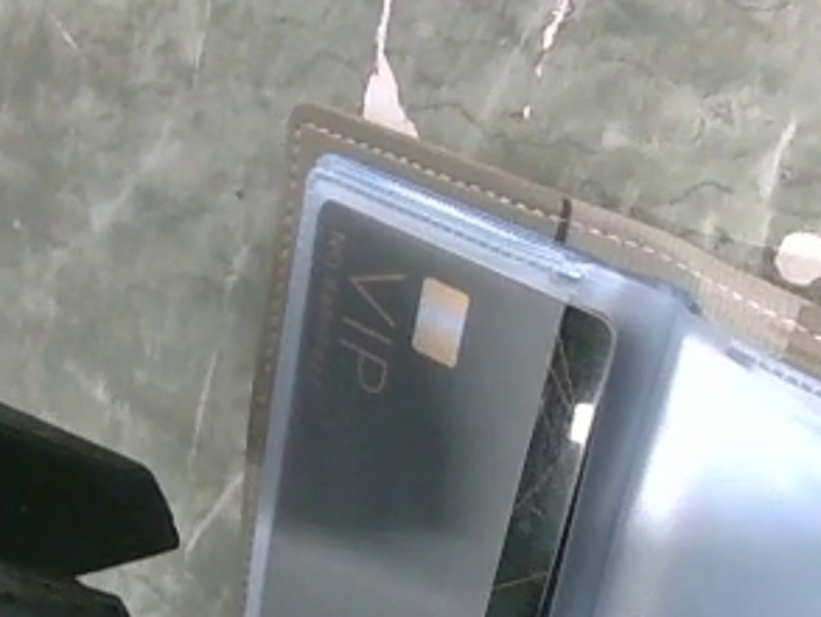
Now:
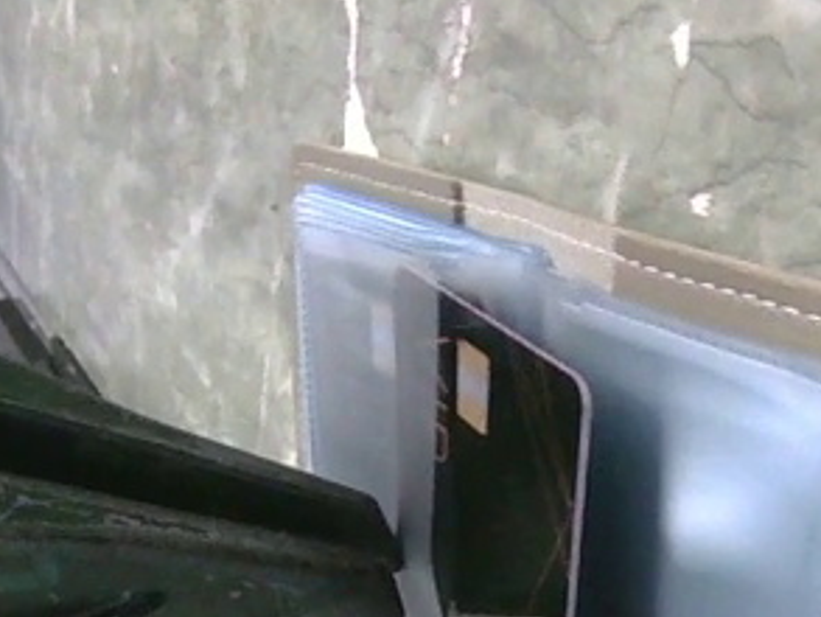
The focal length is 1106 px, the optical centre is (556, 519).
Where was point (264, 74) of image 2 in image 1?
[235, 48]
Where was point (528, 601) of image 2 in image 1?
moved
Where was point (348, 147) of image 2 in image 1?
[375, 121]
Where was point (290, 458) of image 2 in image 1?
[239, 472]
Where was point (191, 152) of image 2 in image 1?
[101, 138]
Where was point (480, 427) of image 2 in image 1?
moved
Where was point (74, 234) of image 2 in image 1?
out of view
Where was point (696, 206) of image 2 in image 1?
out of view
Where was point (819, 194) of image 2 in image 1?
out of view
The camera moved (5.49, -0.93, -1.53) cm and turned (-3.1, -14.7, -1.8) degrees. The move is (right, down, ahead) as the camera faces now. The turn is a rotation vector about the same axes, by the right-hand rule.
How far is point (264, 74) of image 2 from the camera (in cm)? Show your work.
Same point in image 1: (235, 48)
Lens distortion: small
Without the rotation = (235, 48) rotated by (3.1, 14.7, 1.8) degrees = (539, -10)
Disparity in x = 539 − 264 = 275 px
Pixels from centre = 539 − 556 = -17 px
Depth = (focal length × move right − pixels from centre × move ahead) / disparity = (1106 × 5.49 − (-17) × (-1.53)) / 275 = (6071.94 − 26.01) / 275 = 6045.93 / 275 = 22.0 cm
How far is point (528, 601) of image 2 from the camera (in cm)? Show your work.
Same point in image 1: it moved, so can't triangulate
Depth ≈ 14.4 cm
